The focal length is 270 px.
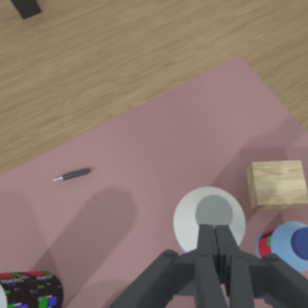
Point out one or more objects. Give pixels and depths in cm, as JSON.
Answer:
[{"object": "bottle", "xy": [207, 214], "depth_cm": 21.1}, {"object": "block", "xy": [276, 185], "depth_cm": 33.3}, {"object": "plug", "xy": [74, 174], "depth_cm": 40.1}, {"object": "can", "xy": [3, 291], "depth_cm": 24.8}]

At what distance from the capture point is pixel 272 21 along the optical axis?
5.398ft

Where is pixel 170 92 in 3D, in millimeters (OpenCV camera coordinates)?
(29, -101, 446)

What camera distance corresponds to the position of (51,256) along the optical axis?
37.0cm

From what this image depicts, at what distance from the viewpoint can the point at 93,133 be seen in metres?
0.433

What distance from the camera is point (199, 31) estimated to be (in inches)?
65.86

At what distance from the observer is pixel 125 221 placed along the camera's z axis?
14.80 inches

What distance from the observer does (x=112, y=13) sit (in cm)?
179.5

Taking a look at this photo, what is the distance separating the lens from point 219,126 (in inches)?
16.29

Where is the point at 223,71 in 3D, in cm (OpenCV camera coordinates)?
(12.1, -14.2, 45.2)

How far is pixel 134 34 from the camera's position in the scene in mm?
1712
